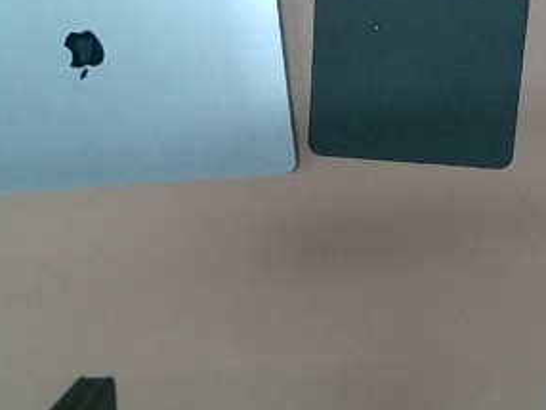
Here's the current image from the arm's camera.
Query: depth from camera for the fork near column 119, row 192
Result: not in this picture
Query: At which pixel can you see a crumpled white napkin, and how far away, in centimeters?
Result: no crumpled white napkin visible
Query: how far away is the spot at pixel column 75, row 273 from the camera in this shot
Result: 66.6 cm
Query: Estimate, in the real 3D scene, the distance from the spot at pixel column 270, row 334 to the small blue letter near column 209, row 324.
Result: no small blue letter in view
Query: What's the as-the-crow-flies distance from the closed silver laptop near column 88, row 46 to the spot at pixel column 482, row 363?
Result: 41.2 cm
